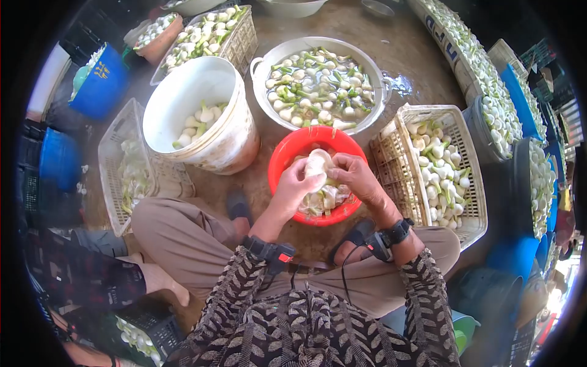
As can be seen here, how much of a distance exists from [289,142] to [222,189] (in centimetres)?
38.4

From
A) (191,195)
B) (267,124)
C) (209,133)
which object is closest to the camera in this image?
(209,133)

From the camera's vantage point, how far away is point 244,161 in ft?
2.16

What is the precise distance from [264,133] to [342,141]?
15.84 inches

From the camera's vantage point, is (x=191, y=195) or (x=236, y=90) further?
(x=191, y=195)

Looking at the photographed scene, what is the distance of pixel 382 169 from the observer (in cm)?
74.0

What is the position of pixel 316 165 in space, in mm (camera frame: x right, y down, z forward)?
(26, -47, 355)

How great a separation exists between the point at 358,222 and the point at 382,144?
12.62 inches

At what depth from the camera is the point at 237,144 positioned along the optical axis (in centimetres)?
52.3

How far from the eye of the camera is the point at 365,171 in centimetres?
32.9

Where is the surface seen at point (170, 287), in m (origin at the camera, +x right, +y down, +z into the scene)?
(-0.599, 0.440, 0.601)

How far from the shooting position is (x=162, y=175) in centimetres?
54.0

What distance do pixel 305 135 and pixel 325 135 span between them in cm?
6.0

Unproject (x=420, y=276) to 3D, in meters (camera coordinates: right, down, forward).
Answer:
(0.229, 0.169, 0.286)

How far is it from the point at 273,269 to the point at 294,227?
16.12 inches

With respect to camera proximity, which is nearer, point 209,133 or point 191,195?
point 209,133

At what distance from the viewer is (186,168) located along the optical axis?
0.75m

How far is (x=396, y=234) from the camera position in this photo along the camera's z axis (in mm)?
310

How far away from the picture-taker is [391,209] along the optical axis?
1.047 feet

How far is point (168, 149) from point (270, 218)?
0.46 meters

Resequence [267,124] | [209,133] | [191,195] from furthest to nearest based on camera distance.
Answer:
[267,124], [191,195], [209,133]

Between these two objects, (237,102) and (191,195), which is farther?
(191,195)

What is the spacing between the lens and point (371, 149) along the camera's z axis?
2.533 feet
